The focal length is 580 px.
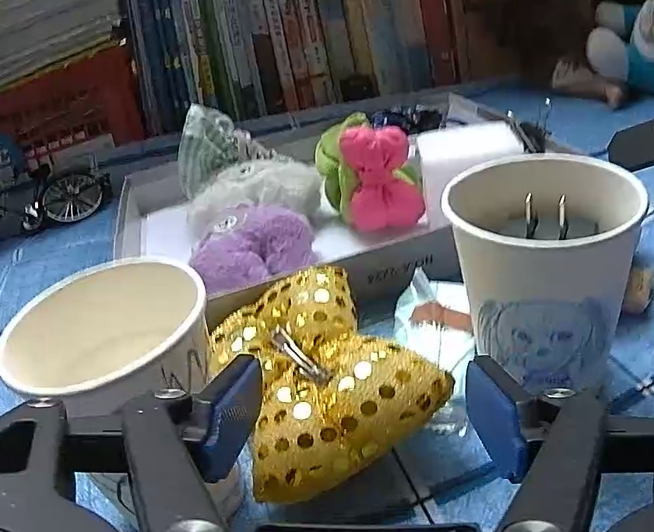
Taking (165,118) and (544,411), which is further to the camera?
(165,118)

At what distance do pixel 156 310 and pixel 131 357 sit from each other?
0.074 ft

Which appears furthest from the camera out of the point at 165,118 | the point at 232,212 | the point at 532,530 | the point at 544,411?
the point at 165,118

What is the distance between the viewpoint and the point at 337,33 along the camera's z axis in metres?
0.64

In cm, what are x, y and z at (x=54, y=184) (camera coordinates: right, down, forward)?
(-27.2, -7.7, 53.3)

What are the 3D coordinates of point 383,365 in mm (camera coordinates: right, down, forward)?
(20, 36, 209)

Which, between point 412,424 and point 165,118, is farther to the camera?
point 165,118

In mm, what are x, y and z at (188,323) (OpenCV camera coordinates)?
(-42, 18, 172)

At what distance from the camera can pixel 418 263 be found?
30.5 cm

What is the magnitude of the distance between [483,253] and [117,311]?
13.5cm

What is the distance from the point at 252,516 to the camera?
0.686ft

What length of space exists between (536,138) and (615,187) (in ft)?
0.66

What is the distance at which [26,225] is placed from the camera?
19.79 inches

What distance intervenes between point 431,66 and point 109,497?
24.34 inches

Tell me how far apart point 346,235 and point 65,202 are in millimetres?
301

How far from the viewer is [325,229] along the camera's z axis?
39.0 centimetres

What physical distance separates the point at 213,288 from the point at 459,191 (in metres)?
0.15

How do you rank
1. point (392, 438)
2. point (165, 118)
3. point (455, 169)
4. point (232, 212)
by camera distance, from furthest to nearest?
point (165, 118) > point (232, 212) > point (455, 169) > point (392, 438)

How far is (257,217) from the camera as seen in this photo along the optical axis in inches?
13.52

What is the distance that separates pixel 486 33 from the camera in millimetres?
613

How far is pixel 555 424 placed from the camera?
0.09 metres

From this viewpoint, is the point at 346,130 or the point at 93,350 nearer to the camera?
the point at 93,350

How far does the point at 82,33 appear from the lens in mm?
498
